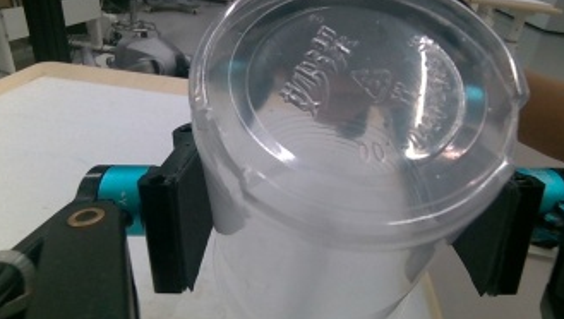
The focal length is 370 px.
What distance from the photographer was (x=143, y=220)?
0.262 feet

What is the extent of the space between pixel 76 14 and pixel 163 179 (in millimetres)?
2700

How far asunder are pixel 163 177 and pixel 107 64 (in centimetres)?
240.3

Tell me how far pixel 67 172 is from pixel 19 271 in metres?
0.340

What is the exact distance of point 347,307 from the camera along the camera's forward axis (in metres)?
0.096

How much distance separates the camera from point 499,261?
84mm

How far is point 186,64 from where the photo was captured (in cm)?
208.1

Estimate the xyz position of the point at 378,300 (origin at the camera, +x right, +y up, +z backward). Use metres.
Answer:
(0.024, -0.035, -0.094)

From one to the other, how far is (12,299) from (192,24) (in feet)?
12.123

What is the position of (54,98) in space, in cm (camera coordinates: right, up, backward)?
(-30.3, 8.1, -49.5)

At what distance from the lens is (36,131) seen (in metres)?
0.421

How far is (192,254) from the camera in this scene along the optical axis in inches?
3.45

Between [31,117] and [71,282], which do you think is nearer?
[71,282]

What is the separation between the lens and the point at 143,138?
43.6 centimetres

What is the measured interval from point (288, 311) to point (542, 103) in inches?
11.10

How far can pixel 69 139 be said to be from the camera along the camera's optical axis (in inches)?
16.34

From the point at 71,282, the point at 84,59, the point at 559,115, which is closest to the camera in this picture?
the point at 71,282

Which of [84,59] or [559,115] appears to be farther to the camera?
[84,59]

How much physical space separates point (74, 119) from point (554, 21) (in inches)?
208.47

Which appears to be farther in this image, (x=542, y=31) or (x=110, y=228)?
(x=542, y=31)

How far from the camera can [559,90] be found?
0.284 meters

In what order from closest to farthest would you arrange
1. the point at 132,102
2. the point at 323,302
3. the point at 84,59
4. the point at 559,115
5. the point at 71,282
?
the point at 71,282, the point at 323,302, the point at 559,115, the point at 132,102, the point at 84,59

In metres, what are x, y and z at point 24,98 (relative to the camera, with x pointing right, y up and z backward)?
(-0.335, 0.079, -0.485)
